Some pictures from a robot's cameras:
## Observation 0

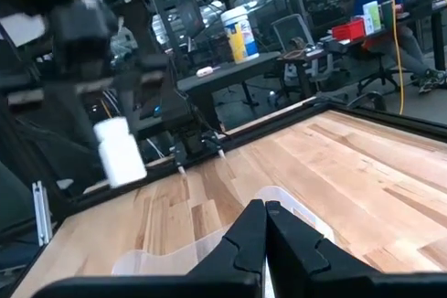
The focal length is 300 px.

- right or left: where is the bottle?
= left
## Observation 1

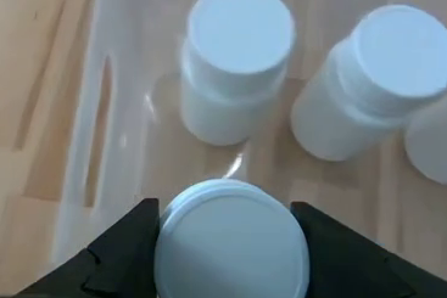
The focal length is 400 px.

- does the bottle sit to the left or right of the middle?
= right
